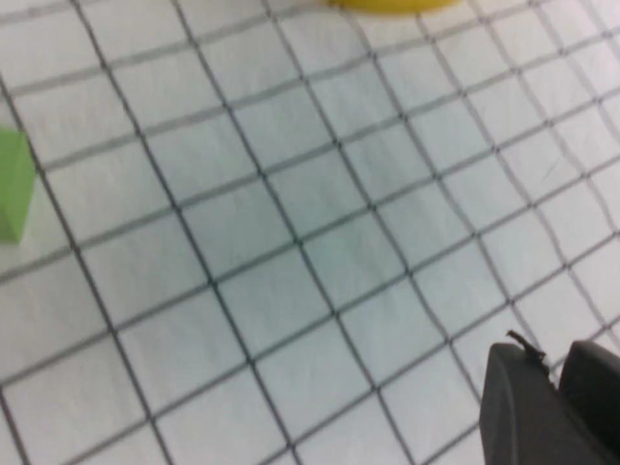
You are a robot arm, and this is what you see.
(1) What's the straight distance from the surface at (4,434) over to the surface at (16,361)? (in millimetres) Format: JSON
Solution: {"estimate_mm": 28}
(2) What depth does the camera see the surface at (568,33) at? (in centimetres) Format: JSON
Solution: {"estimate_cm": 42}
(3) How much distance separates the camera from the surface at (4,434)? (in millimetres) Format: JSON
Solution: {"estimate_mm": 231}
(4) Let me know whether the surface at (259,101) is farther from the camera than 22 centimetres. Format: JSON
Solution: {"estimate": true}
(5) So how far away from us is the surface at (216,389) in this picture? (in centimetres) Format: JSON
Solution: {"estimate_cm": 26}
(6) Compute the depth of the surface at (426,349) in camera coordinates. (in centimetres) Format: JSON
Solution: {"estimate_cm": 29}
